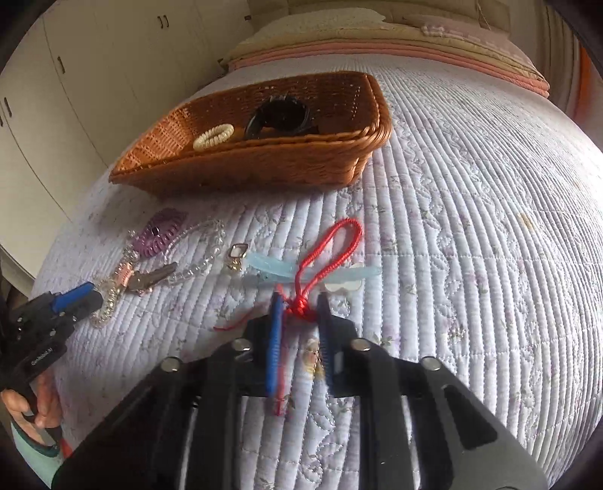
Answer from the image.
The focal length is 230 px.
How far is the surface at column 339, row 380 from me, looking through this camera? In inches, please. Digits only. 2.8
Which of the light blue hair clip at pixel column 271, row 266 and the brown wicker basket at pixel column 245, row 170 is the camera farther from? brown wicker basket
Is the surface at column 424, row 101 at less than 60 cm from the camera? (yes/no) Yes.
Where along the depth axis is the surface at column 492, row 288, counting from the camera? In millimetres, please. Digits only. 111
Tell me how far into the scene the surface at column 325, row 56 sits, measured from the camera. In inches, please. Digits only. 28.3
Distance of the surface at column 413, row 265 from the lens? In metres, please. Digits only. 0.134
